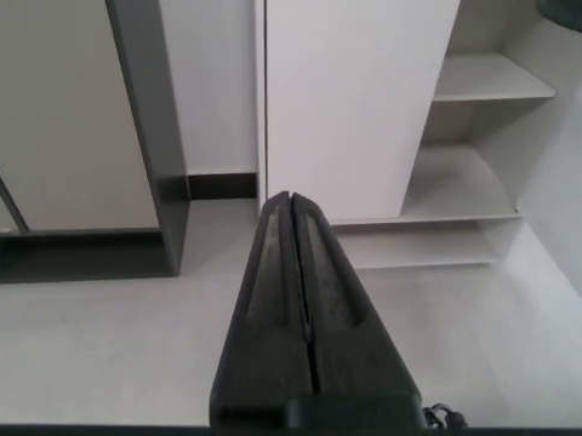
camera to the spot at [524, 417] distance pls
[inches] The depth is 25.3 inches.
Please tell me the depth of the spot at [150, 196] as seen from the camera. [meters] About 0.670 meters from the camera.
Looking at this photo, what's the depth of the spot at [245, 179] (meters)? I'd say 0.980 meters.
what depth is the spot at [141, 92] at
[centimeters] The depth is 59.0 centimeters.
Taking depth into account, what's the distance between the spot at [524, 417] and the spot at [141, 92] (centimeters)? approx 77.8 centimeters
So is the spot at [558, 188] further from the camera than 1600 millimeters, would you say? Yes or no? No.
